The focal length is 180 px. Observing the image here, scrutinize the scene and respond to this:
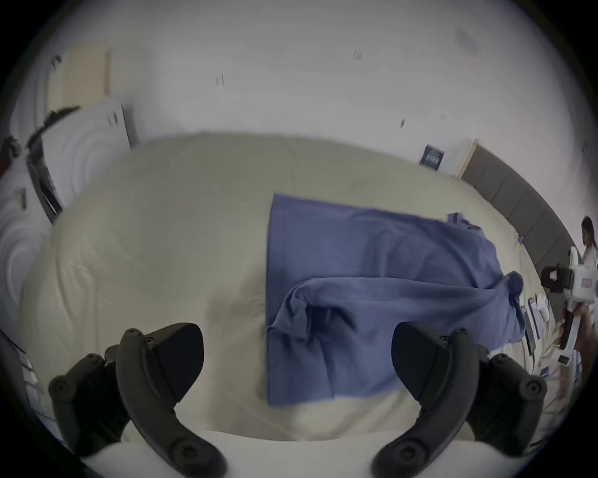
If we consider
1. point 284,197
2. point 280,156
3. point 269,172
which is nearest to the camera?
point 284,197

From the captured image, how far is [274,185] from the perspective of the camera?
373 mm

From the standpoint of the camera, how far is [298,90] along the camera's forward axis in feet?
2.143

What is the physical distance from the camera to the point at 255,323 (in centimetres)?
18.3

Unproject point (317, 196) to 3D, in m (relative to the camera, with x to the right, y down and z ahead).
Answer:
(0.039, -0.090, 0.362)

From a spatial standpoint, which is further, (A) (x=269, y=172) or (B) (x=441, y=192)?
(B) (x=441, y=192)

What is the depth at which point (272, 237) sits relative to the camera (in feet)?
0.862

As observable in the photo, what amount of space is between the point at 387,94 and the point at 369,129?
23.1 cm

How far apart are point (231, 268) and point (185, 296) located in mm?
73

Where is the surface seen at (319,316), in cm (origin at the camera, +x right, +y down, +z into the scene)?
(1.9, 7.2, 15.5)

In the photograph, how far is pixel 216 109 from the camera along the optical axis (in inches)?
27.64

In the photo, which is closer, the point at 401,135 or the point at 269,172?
the point at 269,172

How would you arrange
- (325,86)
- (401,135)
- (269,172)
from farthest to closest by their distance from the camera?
1. (401,135)
2. (325,86)
3. (269,172)

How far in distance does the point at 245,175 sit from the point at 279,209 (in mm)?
164

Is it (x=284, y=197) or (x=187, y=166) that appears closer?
(x=284, y=197)

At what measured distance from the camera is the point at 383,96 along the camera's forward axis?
63.8cm

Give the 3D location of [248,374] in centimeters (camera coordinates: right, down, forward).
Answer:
(-5.3, 14.0, 14.4)

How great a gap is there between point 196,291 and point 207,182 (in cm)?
27.2

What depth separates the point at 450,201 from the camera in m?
0.493

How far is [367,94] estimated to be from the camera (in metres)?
0.641

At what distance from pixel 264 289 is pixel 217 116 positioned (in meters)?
0.972

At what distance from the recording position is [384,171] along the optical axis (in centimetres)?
55.1

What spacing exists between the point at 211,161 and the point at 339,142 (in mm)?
615
